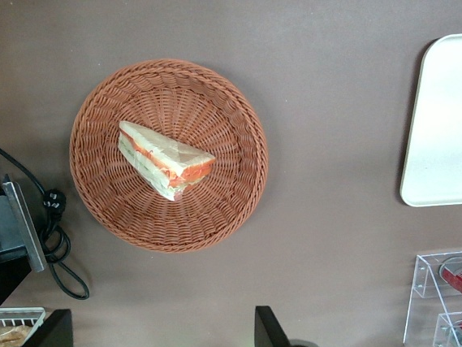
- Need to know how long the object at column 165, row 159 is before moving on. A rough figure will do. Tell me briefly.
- About 13 cm, I think.
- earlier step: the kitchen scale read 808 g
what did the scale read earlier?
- the scale read 808 g.
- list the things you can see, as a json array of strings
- ["round woven basket", "sandwich wedge", "white tray", "clear plastic holder", "black cable", "metal object", "white basket"]
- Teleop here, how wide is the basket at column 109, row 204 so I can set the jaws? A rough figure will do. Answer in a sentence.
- My estimate is 28 cm.
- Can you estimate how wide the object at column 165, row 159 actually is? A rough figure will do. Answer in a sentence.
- It measures about 8 cm.
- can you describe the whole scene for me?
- a round woven basket sits on a plain grey surface with a wedge-shaped sandwich inside it. a white tray is partly visible on the right, with a clear plastic holder below it. on the left there's a coiled black cable next to a metal object, and a white basket peeks in at the bottom corner.
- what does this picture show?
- it's a top-down view of a sandwich wedge in a round wicker basket on a grey surface, with a few other items around the edges.
